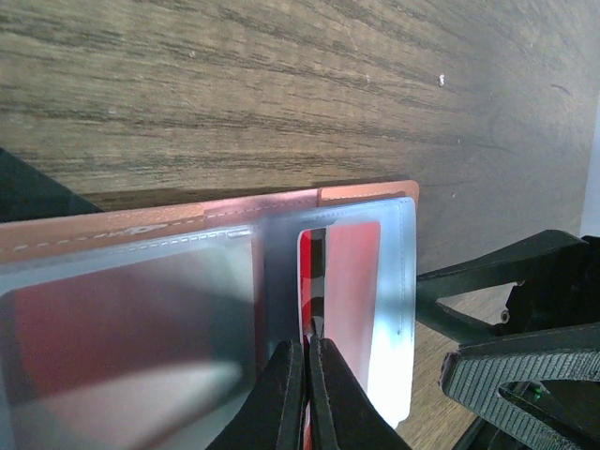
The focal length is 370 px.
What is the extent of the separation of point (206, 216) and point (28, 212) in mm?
34

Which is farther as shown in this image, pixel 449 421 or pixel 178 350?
pixel 449 421

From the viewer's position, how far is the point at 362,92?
126 millimetres

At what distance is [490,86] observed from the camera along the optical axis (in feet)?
0.68

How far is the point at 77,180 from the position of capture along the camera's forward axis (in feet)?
0.23

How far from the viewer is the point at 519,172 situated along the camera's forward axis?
10.49 inches

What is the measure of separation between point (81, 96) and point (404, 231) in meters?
0.11

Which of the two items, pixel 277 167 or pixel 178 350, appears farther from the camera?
pixel 277 167

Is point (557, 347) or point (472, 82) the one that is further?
point (472, 82)

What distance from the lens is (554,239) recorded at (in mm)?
155

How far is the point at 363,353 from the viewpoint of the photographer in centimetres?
13.1

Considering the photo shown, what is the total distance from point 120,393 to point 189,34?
7.8cm

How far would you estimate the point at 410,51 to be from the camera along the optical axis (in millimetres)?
144

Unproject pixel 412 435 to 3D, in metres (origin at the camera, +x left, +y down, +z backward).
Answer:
(-0.057, 0.109, -0.191)

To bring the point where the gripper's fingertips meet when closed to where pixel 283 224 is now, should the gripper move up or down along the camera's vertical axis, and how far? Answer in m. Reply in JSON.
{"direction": "up", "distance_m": 0.036}

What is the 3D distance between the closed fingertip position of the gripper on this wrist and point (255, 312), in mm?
18

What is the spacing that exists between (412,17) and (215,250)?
12.2cm

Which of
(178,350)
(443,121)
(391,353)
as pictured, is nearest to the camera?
(178,350)

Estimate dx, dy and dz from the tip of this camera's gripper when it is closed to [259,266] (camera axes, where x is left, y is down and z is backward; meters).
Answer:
(0.012, -0.025, 0.000)

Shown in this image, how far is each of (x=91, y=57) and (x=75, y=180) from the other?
2.3 centimetres

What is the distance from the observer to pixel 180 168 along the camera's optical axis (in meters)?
0.08

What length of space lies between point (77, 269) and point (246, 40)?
0.215ft

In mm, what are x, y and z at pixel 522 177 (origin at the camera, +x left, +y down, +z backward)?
(-165, -38, -274)

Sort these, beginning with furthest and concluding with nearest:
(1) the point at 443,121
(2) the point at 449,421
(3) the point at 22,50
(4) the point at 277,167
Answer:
(2) the point at 449,421
(1) the point at 443,121
(4) the point at 277,167
(3) the point at 22,50

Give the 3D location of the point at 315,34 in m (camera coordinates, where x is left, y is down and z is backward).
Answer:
(-0.003, -0.057, -0.108)

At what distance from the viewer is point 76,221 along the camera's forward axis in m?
0.07

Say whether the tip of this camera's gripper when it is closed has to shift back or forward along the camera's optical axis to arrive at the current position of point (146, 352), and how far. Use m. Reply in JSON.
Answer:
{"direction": "back", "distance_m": 0.018}
